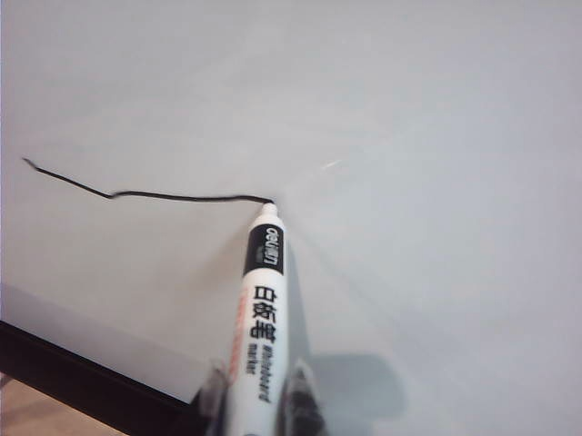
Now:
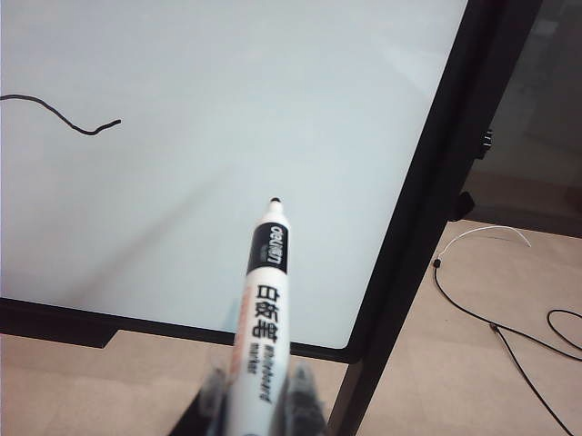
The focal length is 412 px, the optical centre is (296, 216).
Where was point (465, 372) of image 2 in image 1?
out of view
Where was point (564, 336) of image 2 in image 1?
out of view
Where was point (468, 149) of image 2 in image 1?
out of view
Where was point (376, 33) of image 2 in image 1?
out of view
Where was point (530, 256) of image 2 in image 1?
out of view
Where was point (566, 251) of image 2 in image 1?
out of view
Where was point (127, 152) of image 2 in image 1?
[380, 282]
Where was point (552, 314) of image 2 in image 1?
out of view
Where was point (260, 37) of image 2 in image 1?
out of view
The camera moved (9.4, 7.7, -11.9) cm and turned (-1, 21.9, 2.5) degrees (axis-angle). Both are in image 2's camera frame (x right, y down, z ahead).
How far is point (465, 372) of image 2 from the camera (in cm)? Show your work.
In image 1: out of view, so can't triangulate
Estimated depth ≈ 131.1 cm
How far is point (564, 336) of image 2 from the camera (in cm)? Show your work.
In image 1: out of view, so can't triangulate
Estimated depth ≈ 155.0 cm
